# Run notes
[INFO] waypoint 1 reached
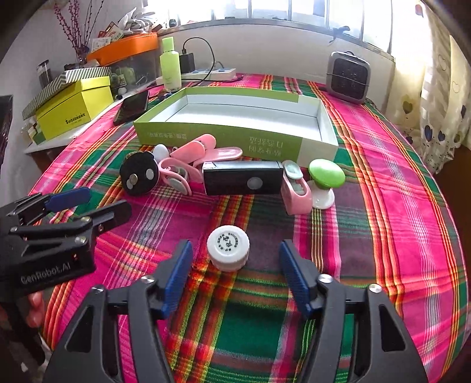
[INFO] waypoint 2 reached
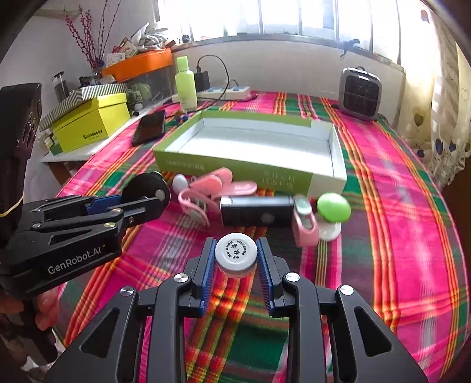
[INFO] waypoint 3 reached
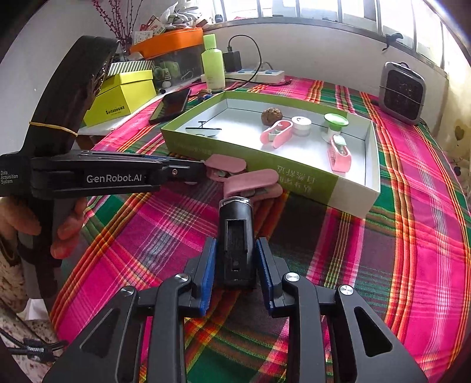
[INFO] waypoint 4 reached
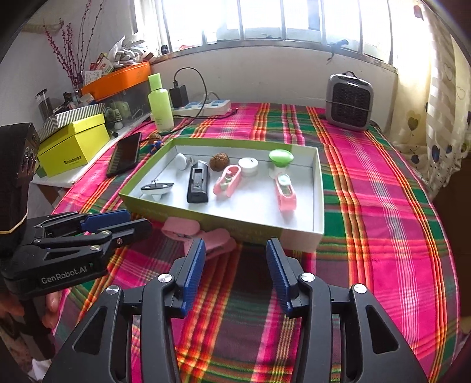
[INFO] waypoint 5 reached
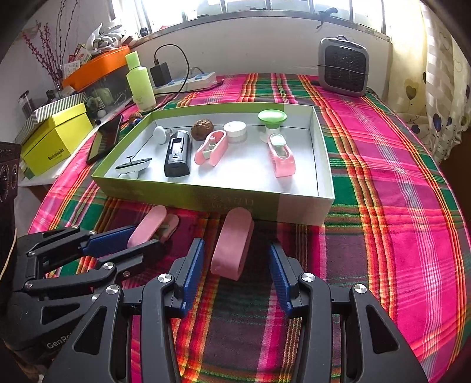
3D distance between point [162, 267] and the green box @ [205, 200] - 6.5 cm
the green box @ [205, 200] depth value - 13.8 cm
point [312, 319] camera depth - 5.2 cm
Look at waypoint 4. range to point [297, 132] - 34.4 cm
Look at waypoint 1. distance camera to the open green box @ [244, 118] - 25.3 cm
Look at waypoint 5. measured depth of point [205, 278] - 12.0 cm
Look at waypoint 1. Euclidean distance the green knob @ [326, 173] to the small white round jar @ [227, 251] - 9.6 cm
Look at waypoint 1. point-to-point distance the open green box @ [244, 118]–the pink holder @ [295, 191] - 16.8 cm
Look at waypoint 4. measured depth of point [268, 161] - 27.3 cm
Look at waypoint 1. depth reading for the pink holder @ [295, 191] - 13.5 cm
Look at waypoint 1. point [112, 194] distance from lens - 16.6 cm
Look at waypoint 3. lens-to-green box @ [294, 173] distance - 14.1 cm
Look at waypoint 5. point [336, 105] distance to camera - 26.6 cm
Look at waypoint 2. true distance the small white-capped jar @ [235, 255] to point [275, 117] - 25.0 cm
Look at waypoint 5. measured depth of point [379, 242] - 11.2 cm
